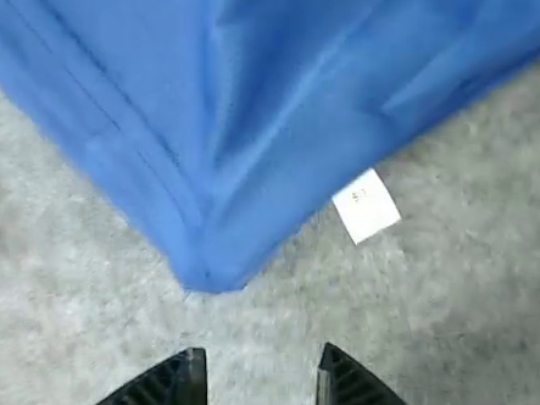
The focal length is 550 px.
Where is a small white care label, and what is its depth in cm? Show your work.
Position in the image: (365, 207)
Edge pixels: (342, 218), (388, 193)
Span in the image = √((388 - 342)² + (218 - 193)²) = 52 px
Actual span ≈ 1.7 cm
Depth = focal length · actual span / span in the image = 550 · 1.7 / 52 = 18.0 cm
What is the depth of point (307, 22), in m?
0.156
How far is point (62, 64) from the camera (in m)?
0.162
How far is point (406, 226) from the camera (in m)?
0.184
